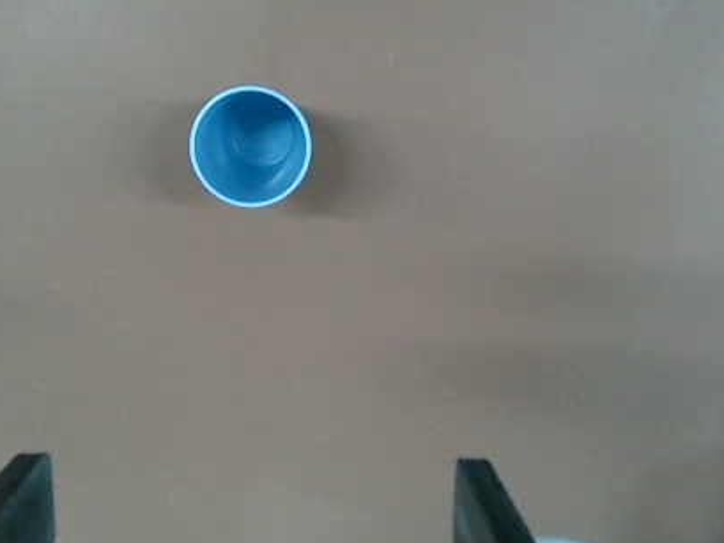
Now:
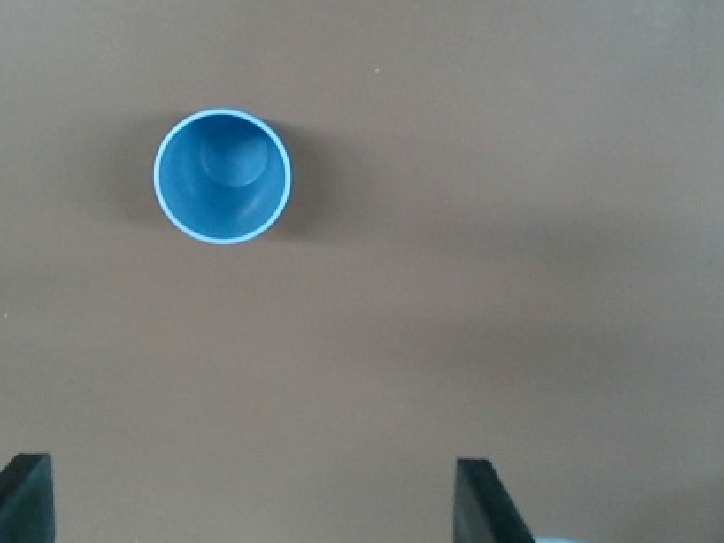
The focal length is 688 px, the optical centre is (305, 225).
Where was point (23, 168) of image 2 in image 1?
[73, 150]
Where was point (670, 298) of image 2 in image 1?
[670, 270]
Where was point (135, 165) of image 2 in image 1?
[172, 147]
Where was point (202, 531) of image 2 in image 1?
[232, 491]
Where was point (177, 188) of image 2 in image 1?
[210, 158]
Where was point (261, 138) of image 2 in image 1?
[285, 118]
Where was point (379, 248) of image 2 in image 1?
[395, 222]
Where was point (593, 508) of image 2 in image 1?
[602, 474]
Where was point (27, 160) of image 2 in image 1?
[77, 142]
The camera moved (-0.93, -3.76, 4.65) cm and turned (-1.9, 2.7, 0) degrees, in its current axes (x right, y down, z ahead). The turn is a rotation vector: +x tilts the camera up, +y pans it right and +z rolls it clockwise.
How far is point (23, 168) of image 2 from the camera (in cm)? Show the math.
Match in image 1: (73, 150)
Lens distortion: small
With the camera's turn undone = (73, 150) rotated by (1.9, -2.7, 0) degrees = (35, 125)
Shift in y = 125 - 168 = -43 px
Pixels from centre = 125 - 225 = -100 px
Depth = (focal length * move down - pixels from centre * move ahead) / shift = (688 * (-3.76) - (-100) * 4.65) / (-43) = (-2586.88 - (-465)) / (-43) = -2121.88 / (-43) = 49.3 cm
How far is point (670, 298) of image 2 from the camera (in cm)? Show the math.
Match in image 1: (670, 270)
Lens distortion: small
With the camera's turn undone = (670, 270) rotated by (1.9, -2.7, 0) degrees = (629, 246)
Shift in y = 246 - 298 = -52 px
Pixels from centre = 246 - 225 = 21 px
Depth = (focal length * move down - pixels from centre * move ahead) / shift = (688 * (-3.76) - 21 * 4.65) / (-52) = (-2586.88 - 97.65) / (-52) = -2684.53 / (-52) = 51.6 cm
